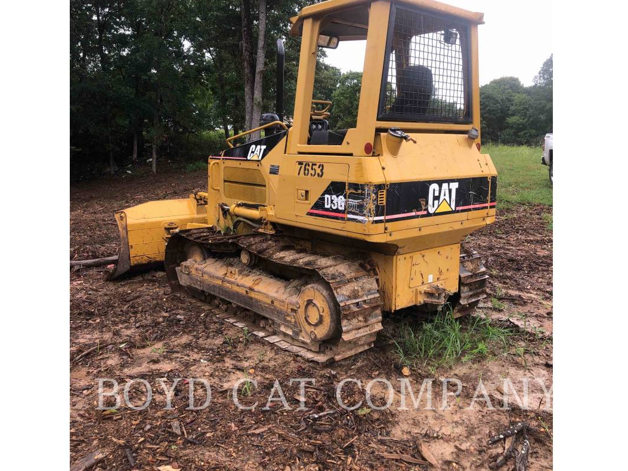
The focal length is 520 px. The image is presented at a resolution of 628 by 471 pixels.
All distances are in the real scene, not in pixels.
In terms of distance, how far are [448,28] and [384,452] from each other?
329 centimetres

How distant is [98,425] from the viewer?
137 inches

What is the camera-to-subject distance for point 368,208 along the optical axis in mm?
3810

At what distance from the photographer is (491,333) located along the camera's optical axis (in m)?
4.82

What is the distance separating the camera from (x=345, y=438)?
336 centimetres

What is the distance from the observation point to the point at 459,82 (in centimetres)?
450

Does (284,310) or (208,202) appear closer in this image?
(284,310)

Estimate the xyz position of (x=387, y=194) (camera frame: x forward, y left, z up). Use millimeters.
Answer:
(3839, -541, 297)

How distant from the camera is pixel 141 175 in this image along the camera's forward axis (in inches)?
732

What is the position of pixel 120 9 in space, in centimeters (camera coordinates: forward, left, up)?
(1671, 622, 726)

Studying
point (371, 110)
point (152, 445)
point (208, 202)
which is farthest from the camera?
point (208, 202)

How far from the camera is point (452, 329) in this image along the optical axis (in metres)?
4.77

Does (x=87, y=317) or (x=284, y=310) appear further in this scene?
(x=87, y=317)

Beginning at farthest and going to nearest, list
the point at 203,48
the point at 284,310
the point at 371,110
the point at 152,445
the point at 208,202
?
the point at 203,48 > the point at 208,202 > the point at 284,310 > the point at 371,110 > the point at 152,445

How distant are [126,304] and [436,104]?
3.96 m

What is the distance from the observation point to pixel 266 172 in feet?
16.5

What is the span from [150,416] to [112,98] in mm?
15218

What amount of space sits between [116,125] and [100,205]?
5363 mm

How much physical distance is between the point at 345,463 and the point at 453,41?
337 centimetres

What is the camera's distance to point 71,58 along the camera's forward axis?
50.8ft

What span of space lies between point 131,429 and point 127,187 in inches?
563

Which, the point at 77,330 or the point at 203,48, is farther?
the point at 203,48

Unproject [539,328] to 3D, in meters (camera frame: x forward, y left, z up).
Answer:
(5.06, -2.16, -0.89)
